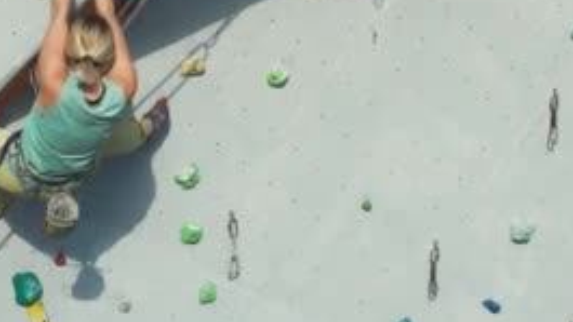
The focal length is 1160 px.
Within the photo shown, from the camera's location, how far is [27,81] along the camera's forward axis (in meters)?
3.33

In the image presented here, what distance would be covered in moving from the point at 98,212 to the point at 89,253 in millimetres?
135

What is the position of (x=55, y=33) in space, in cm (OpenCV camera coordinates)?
(-61, -34, 304)

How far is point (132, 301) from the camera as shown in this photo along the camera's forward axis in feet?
12.5

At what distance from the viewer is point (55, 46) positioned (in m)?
3.04

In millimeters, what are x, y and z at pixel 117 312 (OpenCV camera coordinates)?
(-554, 496, 3803)

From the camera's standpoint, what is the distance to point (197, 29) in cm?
376

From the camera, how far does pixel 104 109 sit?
2.95 m

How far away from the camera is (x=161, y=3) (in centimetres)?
368

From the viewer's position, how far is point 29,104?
3406 mm

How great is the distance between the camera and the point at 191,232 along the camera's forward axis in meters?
3.87

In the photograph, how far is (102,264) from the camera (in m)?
3.76

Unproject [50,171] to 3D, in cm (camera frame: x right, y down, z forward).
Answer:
(-63, 3, 306)

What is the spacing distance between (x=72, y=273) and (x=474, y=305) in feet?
5.03
